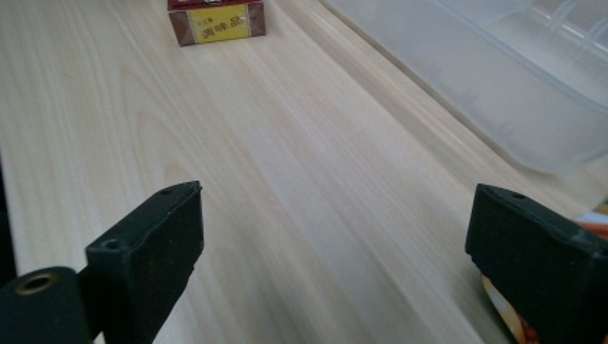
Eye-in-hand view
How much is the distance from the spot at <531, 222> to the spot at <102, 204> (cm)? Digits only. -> 16.3
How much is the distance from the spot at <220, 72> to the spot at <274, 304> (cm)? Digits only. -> 14.1
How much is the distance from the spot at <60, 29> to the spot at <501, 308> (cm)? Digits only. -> 30.3
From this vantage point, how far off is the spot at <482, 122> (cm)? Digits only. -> 16.4
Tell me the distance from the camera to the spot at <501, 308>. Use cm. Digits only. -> 11.9
